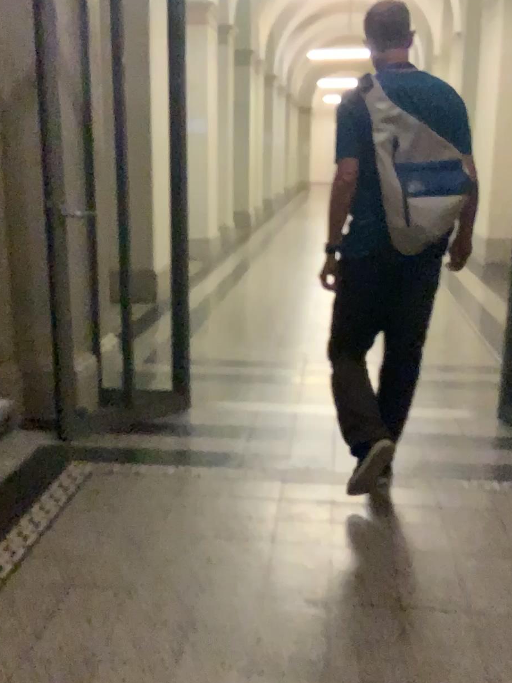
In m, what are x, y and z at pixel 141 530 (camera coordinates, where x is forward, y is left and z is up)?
(3.08, 0.40, -0.66)

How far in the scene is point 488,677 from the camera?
2.25m

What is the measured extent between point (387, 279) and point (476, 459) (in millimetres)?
999

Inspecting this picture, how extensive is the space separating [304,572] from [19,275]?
229 centimetres

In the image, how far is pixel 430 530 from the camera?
3144 millimetres

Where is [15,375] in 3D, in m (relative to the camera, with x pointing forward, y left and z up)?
(4.37, 1.18, -0.17)

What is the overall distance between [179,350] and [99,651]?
2.53 m

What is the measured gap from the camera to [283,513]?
3.25 m

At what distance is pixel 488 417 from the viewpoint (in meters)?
4.44

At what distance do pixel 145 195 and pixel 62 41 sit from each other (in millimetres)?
831

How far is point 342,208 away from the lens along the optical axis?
3317 millimetres

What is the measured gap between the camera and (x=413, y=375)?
12.0 feet

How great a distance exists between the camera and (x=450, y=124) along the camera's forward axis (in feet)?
10.7

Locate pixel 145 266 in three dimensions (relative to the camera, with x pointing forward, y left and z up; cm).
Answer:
(471, 58, 39)

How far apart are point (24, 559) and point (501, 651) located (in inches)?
58.4

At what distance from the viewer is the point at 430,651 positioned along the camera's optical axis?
7.74 feet

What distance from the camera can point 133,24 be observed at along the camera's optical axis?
4.44 metres

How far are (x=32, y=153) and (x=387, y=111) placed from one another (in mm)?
1845
